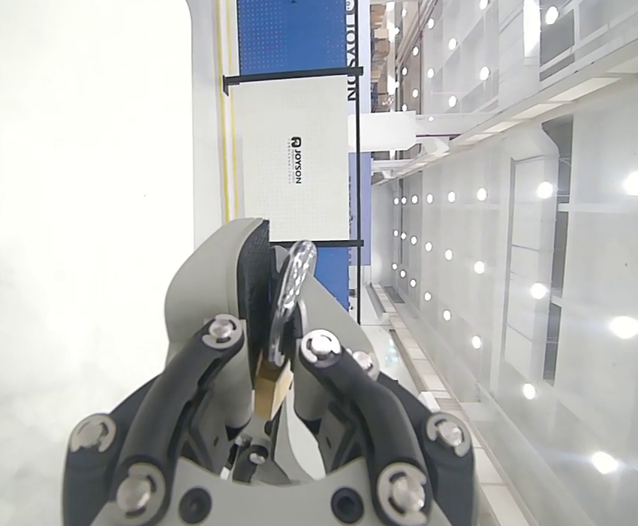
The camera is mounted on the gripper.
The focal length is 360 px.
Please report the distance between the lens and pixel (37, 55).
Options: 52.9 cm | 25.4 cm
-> 25.4 cm
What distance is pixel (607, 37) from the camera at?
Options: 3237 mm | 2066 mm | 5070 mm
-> 5070 mm
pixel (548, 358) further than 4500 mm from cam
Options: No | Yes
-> Yes
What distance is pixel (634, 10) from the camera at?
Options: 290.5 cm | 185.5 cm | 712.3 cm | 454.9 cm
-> 454.9 cm
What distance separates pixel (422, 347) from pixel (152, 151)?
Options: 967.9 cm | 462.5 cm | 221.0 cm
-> 967.9 cm
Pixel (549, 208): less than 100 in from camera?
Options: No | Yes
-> No
